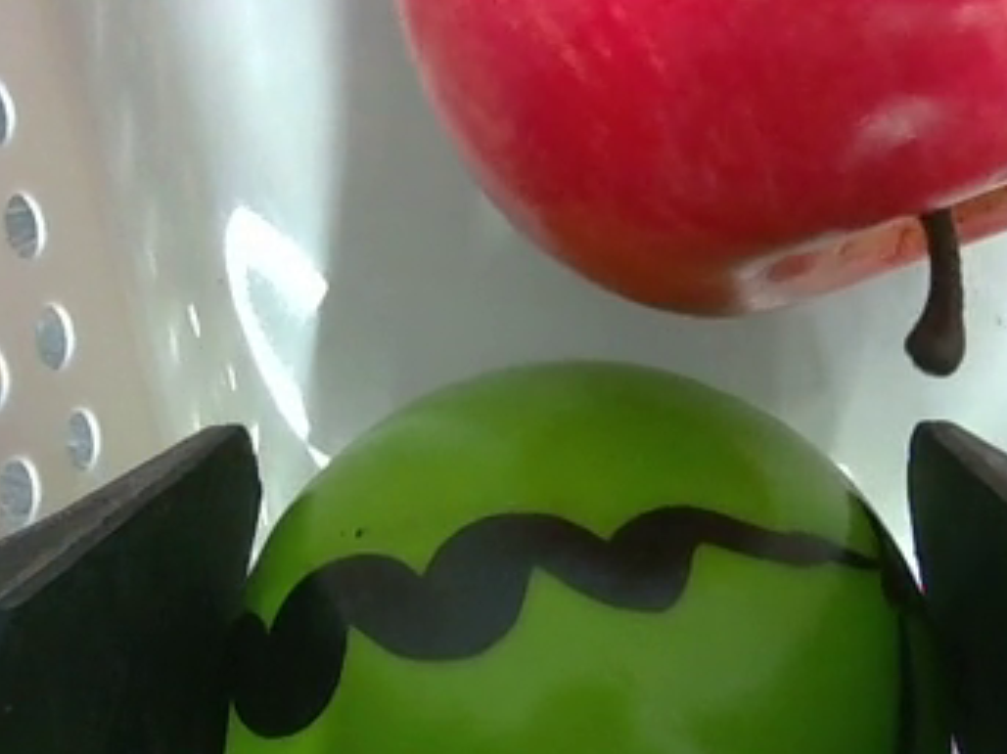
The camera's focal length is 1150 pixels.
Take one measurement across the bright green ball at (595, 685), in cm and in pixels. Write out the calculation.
Real span ≈ 6.8 cm
Edge pixels: (233, 685), (938, 685)
Apparent span = 938 - 233 = 705 px
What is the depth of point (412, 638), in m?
0.100
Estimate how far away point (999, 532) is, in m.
0.114
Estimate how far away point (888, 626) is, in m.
0.108
